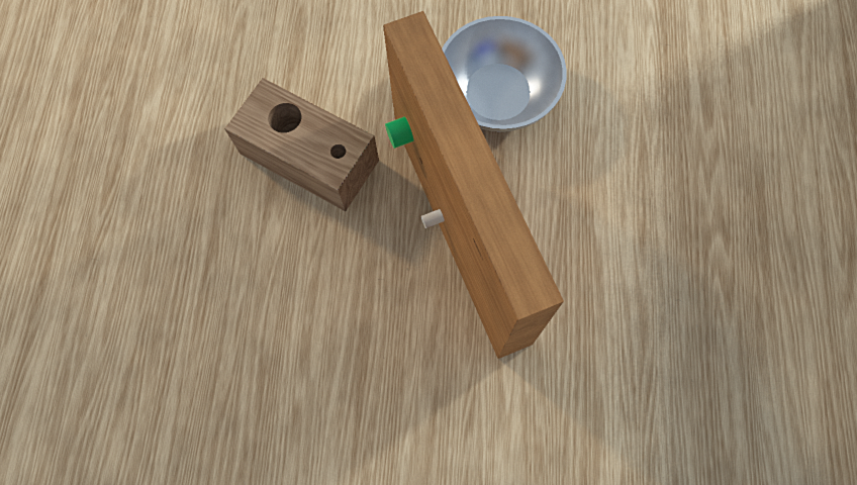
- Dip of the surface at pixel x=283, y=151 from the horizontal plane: 0°
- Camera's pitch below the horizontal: 71°
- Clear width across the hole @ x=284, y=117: 2.5 cm
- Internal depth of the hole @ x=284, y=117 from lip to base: 3.2 cm
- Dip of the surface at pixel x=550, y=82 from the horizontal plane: 57°
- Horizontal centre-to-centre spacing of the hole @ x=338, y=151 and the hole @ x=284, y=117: 4.9 cm
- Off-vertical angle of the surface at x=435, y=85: 90°
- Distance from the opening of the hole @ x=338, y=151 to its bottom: 1.8 cm
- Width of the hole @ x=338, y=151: 1.1 cm
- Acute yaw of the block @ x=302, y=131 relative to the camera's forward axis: 57°
